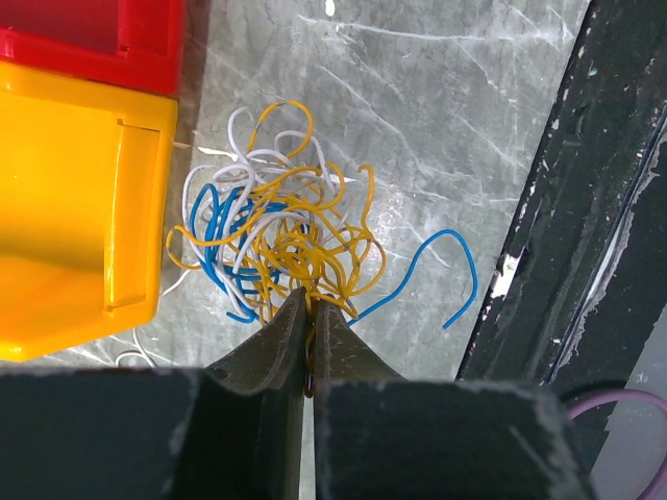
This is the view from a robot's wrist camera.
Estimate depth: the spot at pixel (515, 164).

~239 millimeters.

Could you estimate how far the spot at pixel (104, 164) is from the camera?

~225 millimeters.

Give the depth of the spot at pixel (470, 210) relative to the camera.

~246 millimeters.

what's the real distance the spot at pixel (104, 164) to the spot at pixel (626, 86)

~296 millimeters.

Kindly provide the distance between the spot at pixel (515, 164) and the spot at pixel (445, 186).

~43 millimeters.

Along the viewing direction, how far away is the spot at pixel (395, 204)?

~243 millimeters.

